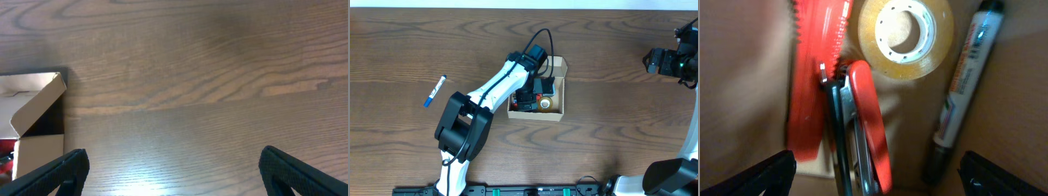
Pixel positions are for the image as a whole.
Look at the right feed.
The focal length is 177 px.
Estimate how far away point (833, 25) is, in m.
0.098
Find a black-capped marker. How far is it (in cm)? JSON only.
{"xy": [965, 88], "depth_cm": 11.7}
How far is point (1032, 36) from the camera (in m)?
0.088
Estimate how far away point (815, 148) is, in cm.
12.9
